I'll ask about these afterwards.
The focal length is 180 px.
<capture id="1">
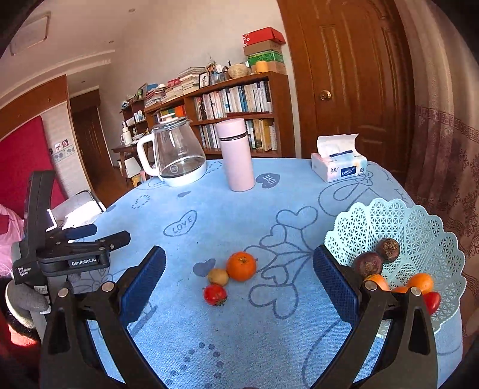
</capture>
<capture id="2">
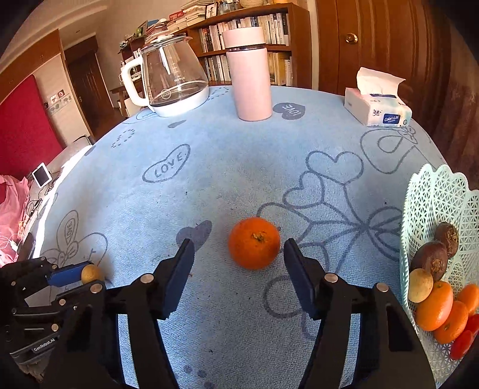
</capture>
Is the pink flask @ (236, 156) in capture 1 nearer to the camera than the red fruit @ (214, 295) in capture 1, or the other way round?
red fruit
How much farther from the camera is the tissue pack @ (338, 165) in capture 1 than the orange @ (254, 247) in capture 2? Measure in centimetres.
25.6
